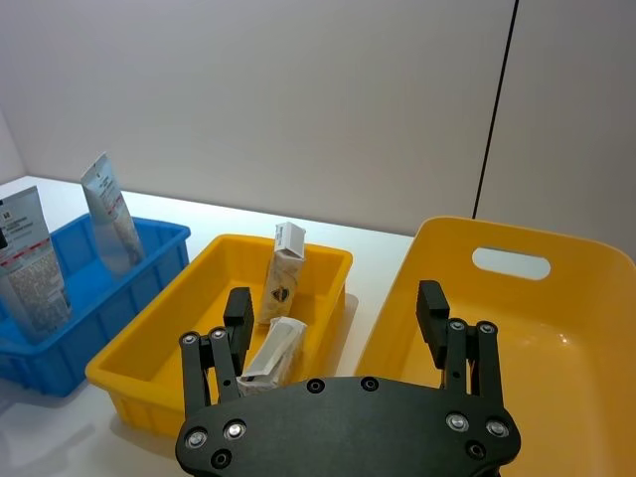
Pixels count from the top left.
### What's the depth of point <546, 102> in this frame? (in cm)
48.0 cm

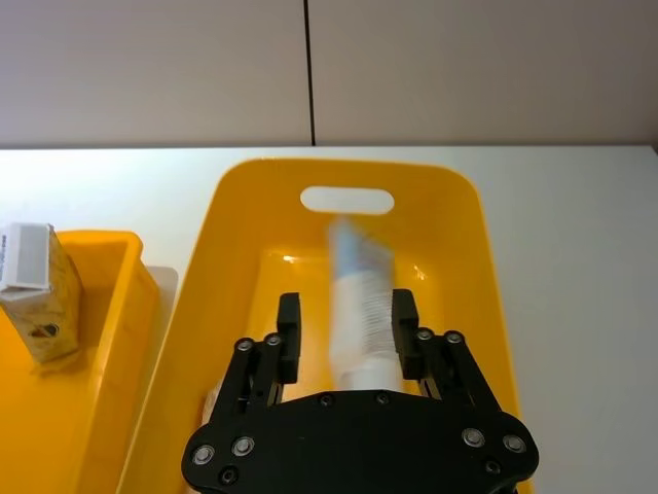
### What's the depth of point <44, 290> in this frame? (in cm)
27.8 cm

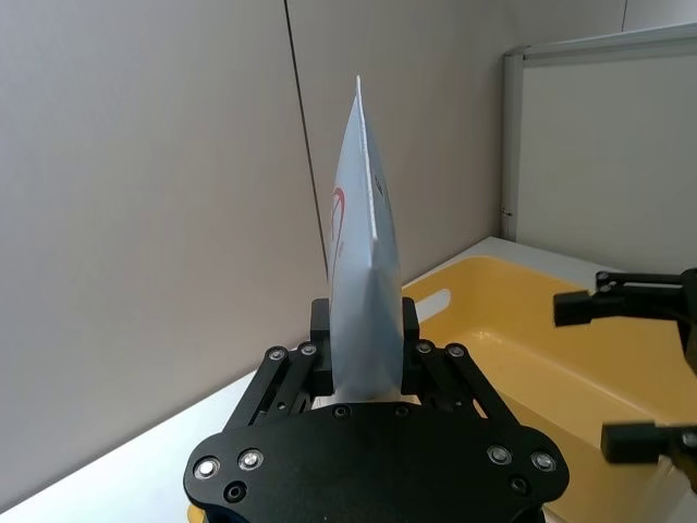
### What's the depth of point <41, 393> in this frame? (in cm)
41.8 cm

